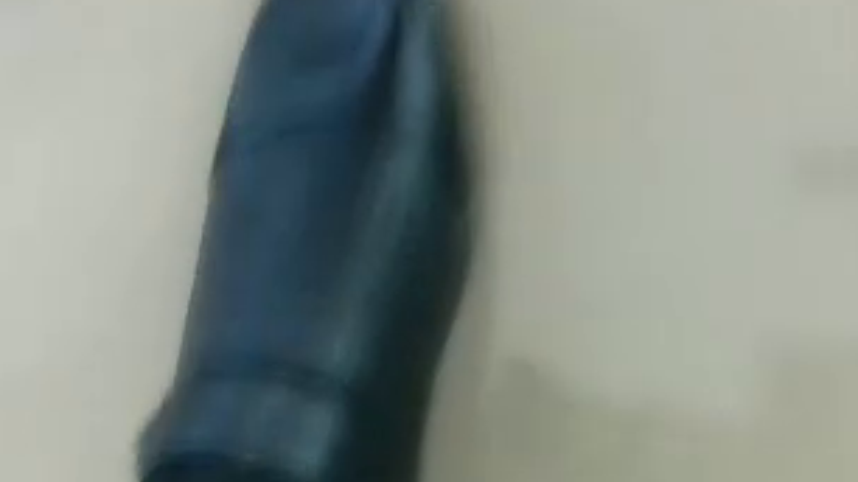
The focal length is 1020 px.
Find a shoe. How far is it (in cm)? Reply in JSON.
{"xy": [278, 452], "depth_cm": 24.1}
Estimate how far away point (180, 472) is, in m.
0.244
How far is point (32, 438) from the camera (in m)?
0.374
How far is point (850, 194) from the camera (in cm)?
27.4
